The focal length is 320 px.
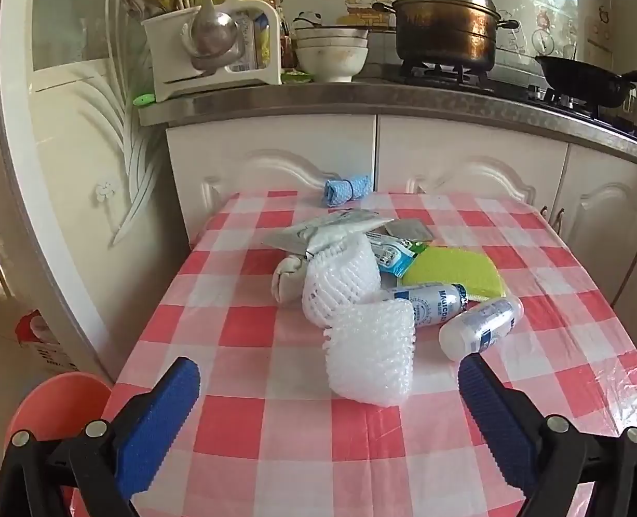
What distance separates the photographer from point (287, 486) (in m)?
0.187

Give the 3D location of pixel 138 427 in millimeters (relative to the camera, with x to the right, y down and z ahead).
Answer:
(-49, 45, 67)

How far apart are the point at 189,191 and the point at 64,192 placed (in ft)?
0.885

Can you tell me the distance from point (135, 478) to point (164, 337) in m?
0.279

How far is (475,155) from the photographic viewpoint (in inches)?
20.86

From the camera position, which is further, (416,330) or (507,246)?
(507,246)

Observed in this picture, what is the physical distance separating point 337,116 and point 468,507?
563mm

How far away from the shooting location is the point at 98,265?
0.498 m

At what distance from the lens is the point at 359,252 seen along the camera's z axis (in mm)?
311

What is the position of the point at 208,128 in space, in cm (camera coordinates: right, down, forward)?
(-20.9, -24.5, 54.3)

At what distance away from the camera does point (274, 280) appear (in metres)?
0.331

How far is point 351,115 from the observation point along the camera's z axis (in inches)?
20.26

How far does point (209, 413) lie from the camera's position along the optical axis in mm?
238

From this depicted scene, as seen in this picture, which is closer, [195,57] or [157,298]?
[195,57]

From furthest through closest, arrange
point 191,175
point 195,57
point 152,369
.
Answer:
point 191,175 → point 195,57 → point 152,369

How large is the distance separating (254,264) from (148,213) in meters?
0.401

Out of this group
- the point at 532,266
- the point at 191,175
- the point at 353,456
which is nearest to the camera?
the point at 353,456

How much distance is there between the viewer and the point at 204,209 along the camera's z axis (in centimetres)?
63.9

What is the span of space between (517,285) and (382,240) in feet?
0.616

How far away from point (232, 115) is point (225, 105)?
31 millimetres

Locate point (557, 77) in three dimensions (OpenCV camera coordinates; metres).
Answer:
(0.641, -0.506, 0.581)

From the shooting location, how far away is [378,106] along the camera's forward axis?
48.0cm

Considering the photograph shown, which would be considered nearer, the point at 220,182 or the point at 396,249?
the point at 396,249
